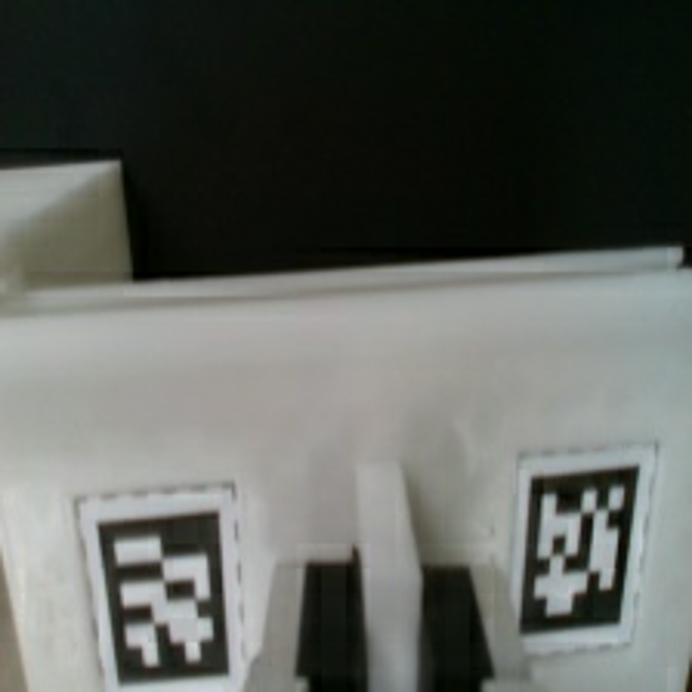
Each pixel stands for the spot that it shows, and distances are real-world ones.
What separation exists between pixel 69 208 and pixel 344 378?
0.174 ft

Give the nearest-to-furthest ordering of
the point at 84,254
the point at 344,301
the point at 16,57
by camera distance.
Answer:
the point at 344,301 → the point at 84,254 → the point at 16,57

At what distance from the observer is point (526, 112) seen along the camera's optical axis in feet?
0.421

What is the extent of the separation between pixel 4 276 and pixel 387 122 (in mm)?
87

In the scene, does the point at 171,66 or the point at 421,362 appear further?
the point at 171,66

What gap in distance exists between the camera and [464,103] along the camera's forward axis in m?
0.128

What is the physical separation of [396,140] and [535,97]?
37mm

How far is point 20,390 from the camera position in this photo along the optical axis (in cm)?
6.6

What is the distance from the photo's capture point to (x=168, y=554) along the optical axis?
7.4 centimetres

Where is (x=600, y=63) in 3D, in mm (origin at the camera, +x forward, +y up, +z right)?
(127, 40, 65)

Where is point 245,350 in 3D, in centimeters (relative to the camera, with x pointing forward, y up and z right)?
(6.7, -0.1, -1.5)

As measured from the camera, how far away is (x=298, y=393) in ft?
0.232

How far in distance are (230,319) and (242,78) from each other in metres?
0.070

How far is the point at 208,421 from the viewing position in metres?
0.069

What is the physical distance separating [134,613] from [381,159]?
3.34 inches

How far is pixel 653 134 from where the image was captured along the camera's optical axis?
0.428 feet

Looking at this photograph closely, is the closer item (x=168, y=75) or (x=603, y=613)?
(x=603, y=613)

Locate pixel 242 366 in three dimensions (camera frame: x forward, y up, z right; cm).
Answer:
(6.8, -0.2, -1.5)

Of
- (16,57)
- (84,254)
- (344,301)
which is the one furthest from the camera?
(16,57)

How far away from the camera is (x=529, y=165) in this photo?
0.430ft

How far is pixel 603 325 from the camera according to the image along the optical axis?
0.229 feet

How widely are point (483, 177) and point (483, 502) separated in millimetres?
70
